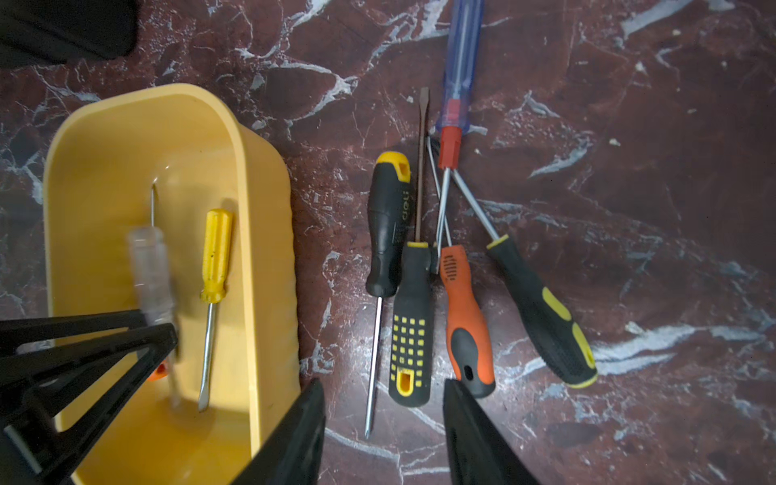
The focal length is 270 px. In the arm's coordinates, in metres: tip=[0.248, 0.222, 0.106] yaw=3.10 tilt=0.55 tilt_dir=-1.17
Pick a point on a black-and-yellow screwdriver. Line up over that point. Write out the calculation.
Black-and-yellow screwdriver: pixel (413, 305)
Spot straight below the gripper: (413, 333)
Error right in the picture ≈ -0.001 m
Error up in the picture ≈ 0.015 m
Picture right, in the arm's axes = (cos(yaw), sin(yaw)) = (cos(3.10), sin(3.10)) = (-0.999, 0.042)
Picture up, in the arm's axes = (-sin(yaw), cos(yaw)) = (-0.042, -0.999)
Move = error right * picture right + error up * picture up = -0.001 * (-0.999, 0.042) + 0.015 * (-0.042, -0.999) = (0.000, -0.015) m
Target = tip + move = (0.248, 0.222) + (0.000, -0.015) = (0.248, 0.207) m
Length of the move = sqrt(0.000^2 + (-0.015)^2) = 0.015 m
Lined up before moving (within 0.02 m)? 0.015 < 0.02, so yes
